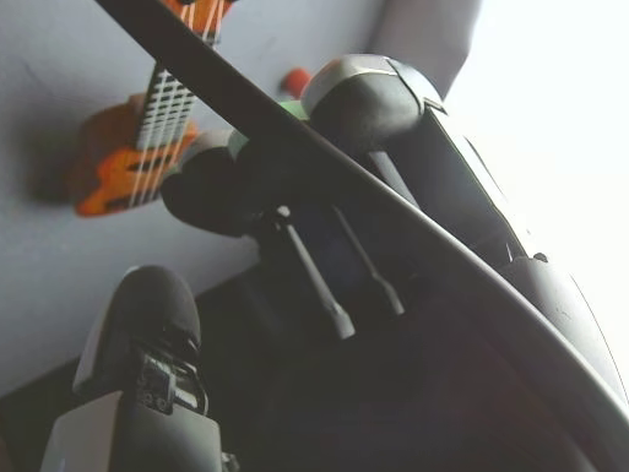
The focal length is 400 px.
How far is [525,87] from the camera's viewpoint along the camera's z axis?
42.8 centimetres

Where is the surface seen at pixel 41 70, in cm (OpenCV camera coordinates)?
(-18.8, -11.4, 28.7)

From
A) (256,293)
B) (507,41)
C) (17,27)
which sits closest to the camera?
(17,27)

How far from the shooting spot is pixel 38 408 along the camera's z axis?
771 millimetres

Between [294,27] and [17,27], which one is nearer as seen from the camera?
[17,27]

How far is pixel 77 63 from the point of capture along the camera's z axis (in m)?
0.298

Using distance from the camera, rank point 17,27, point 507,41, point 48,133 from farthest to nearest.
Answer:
1. point 507,41
2. point 48,133
3. point 17,27

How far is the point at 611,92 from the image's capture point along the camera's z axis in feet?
1.241

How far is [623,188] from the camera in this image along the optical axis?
0.422 meters

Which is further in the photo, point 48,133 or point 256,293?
point 256,293

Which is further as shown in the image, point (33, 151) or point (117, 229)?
point (117, 229)

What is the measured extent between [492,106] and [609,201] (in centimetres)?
17.7

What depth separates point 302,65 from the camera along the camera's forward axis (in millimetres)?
431

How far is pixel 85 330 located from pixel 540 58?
0.689m

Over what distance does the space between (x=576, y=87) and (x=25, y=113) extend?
0.495m

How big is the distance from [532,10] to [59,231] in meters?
0.516

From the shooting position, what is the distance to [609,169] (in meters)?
0.422

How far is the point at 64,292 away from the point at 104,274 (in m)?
0.048

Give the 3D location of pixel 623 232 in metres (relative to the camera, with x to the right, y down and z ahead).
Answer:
(0.367, -0.005, 0.446)

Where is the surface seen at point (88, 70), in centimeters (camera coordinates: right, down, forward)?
(-16.7, -12.3, 30.8)

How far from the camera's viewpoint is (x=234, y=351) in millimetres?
719

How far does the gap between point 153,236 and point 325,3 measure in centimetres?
33.8

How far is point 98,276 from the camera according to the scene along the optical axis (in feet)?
1.709
